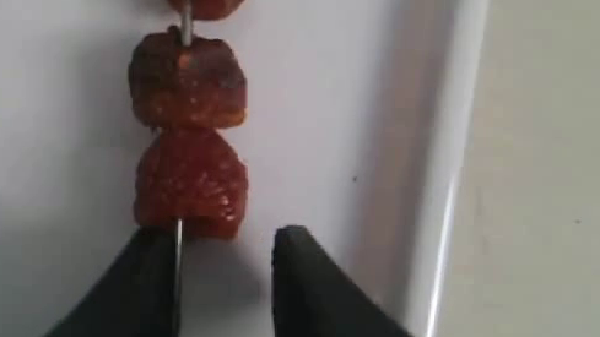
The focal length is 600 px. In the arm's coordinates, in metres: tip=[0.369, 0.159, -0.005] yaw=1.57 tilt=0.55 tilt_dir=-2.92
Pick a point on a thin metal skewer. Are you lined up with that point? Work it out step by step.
Thin metal skewer: pixel (176, 308)
Spot straight below the gripper: (229, 268)
Gap right in the picture ≈ -0.009 m
Gap up in the picture ≈ -0.006 m
Picture right, in the arm's axes = (cos(yaw), sin(yaw)) = (cos(1.57), sin(1.57)) = (0.001, 1.000)
Picture up, in the arm's axes = (-sin(yaw), cos(yaw)) = (-1.000, 0.001)
Move = gap right · picture right + gap up · picture up = -0.009 · (0.001, 1.000) + (-0.006) · (-1.000, 0.001) = (0.006, -0.009) m
Goal = tip + move = (0.369, 0.159) + (0.006, -0.009) = (0.375, 0.150) m
Distance to move = √(0.006² + (-0.009)²) = 0.011 m
Lined up (within 0.02 m)? 0.011 < 0.02, so yes
